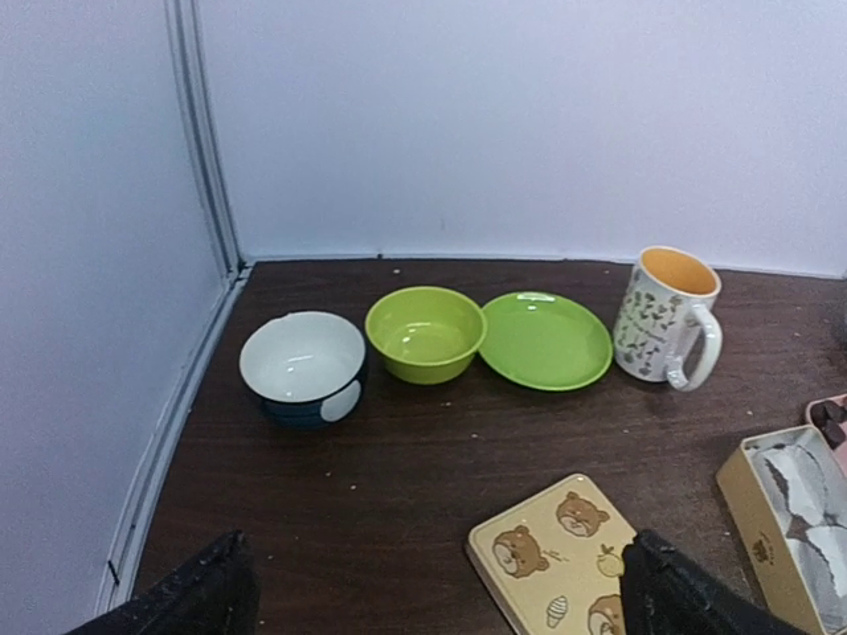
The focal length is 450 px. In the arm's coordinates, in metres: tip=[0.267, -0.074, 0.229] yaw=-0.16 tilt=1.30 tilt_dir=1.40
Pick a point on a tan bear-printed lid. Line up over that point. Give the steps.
Tan bear-printed lid: pixel (545, 556)
Going straight down, the gripper lands: below the picture
Gap right in the picture ≈ 0.083 m
Gap up in the picture ≈ 0.079 m
Picture right, in the arm's axes = (cos(yaw), sin(yaw)) = (cos(-0.16), sin(-0.16)) = (0.987, -0.159)
Picture up, in the arm's axes = (-sin(yaw), cos(yaw)) = (0.159, 0.987)
Move = gap right * picture right + gap up * picture up = 0.083 * (0.987, -0.159) + 0.079 * (0.159, 0.987) = (0.094, 0.065) m
Target = tip + move = (0.267, -0.074) + (0.094, 0.065) = (0.361, -0.009) m
Distance to move = sqrt(0.094^2 + 0.065^2) = 0.114 m
Lined up before the move (within 0.02 m)? 0.114 >= 0.02, so no
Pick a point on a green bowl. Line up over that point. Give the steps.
Green bowl: pixel (425, 330)
Going straight down, the gripper lands: below the picture
Gap right in the picture ≈ -0.008 m
Gap up in the picture ≈ 0.321 m
Picture right, in the arm's axes = (cos(yaw), sin(yaw)) = (cos(-0.16), sin(-0.16)) = (0.987, -0.159)
Picture up, in the arm's axes = (-sin(yaw), cos(yaw)) = (0.159, 0.987)
Move = gap right * picture right + gap up * picture up = -0.008 * (0.987, -0.159) + 0.321 * (0.159, 0.987) = (0.043, 0.318) m
Target = tip + move = (0.267, -0.074) + (0.043, 0.318) = (0.310, 0.244) m
Distance to move = sqrt(0.043^2 + 0.318^2) = 0.321 m
Lined up before the move (within 0.02 m)? 0.321 >= 0.02, so no
